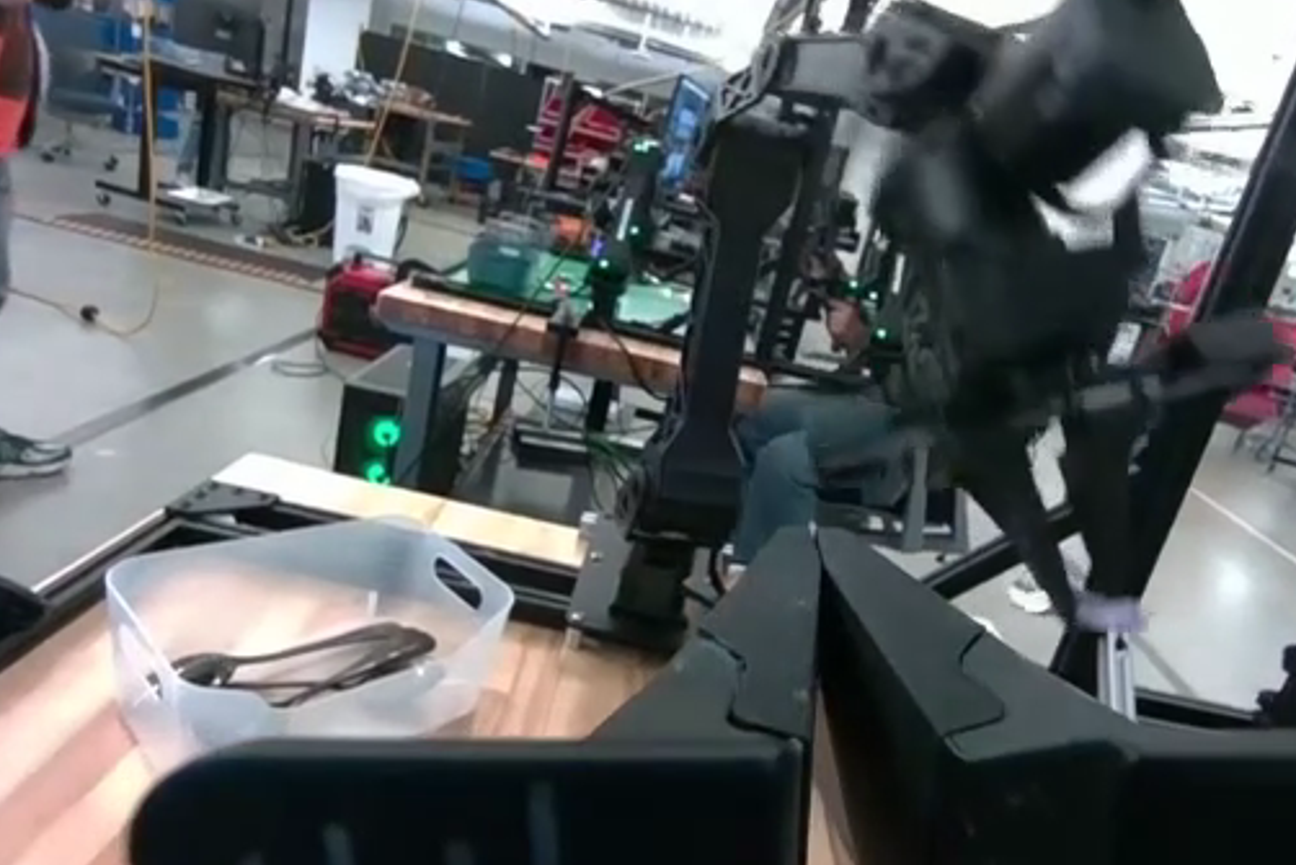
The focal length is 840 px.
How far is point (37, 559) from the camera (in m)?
1.906
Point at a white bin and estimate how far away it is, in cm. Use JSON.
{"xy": [370, 192], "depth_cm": 454.9}
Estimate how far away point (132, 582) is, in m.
0.479
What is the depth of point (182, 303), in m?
3.780
